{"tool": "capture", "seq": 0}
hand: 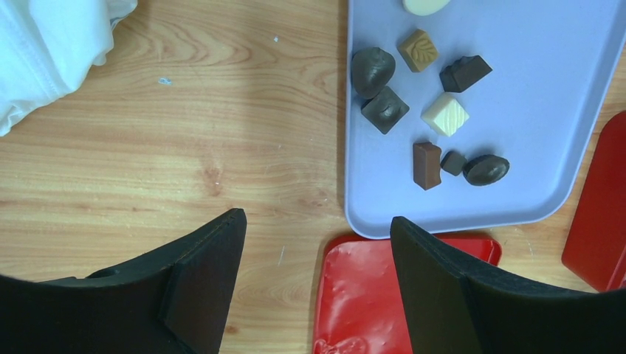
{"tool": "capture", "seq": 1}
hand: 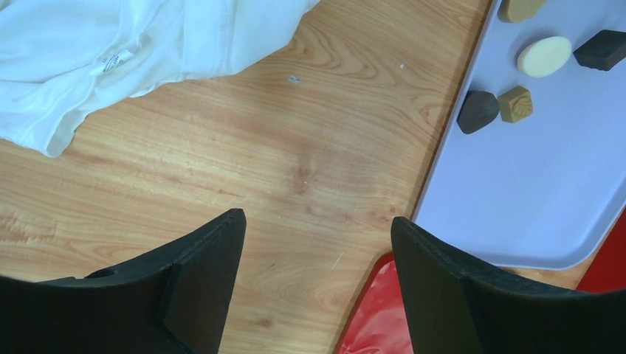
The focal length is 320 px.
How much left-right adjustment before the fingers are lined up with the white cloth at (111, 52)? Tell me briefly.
About 4.3 in left, I think.

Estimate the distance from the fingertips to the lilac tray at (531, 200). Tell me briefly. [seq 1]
It measures 10.6 in.

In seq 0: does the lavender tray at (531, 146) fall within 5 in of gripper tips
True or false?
False.

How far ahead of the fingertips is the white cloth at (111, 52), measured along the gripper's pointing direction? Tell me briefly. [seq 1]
About 2.9 in, forward only.

